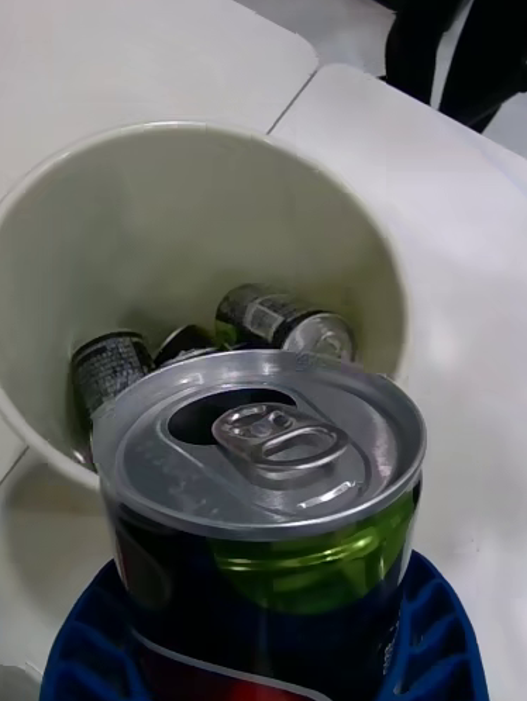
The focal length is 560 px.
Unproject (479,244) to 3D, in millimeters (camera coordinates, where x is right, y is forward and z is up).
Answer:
(235, 603, 115)

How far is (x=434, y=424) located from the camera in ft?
1.650

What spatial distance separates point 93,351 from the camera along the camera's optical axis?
36.7 centimetres

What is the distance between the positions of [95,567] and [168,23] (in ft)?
1.982

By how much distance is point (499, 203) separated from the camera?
0.634 meters

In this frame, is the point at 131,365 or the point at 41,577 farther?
the point at 41,577

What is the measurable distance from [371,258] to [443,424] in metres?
0.260

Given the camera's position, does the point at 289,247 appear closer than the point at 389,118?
Yes

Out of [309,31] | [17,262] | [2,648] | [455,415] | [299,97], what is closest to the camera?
[17,262]

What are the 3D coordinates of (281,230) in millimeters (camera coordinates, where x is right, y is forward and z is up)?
(11, 343, 74)

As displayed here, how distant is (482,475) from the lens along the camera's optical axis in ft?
1.606

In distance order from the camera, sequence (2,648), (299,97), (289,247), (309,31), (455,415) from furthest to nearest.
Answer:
(309,31)
(299,97)
(455,415)
(2,648)
(289,247)

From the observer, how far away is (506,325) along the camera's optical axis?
56.3 centimetres

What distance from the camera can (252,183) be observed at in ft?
1.071

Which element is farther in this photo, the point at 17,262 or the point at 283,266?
the point at 283,266

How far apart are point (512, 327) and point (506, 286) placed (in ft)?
0.162

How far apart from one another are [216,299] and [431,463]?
0.246 metres

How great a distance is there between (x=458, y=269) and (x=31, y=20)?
1.780 feet

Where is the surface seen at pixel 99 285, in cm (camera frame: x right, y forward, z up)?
(-10.6, 36.2, 4.2)

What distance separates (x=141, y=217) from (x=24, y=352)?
0.108 metres

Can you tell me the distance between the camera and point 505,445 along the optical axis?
19.91 inches

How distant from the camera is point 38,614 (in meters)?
0.388

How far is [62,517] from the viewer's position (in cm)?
41.9
